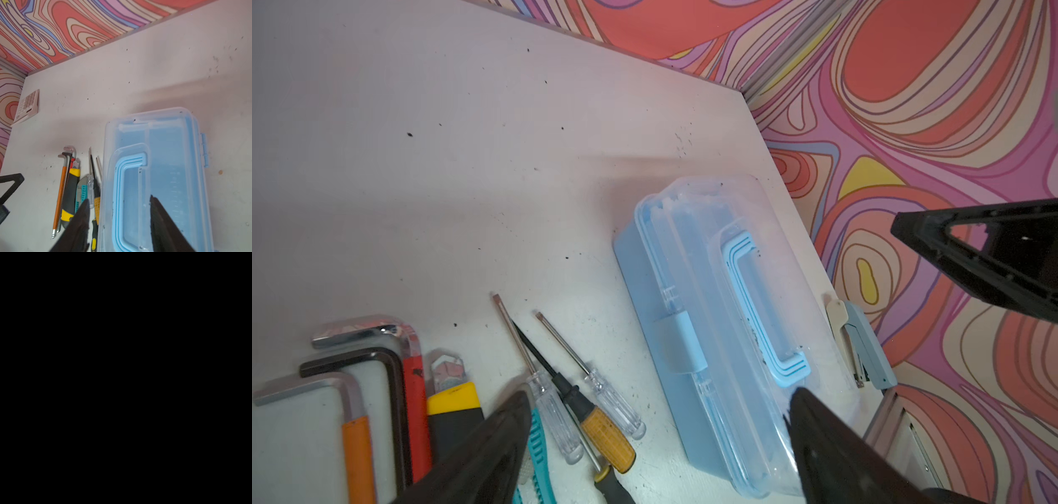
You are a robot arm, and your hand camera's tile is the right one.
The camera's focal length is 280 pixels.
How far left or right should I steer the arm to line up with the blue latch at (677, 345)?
20 millimetres right.
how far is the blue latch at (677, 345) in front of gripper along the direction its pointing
~127 millimetres.
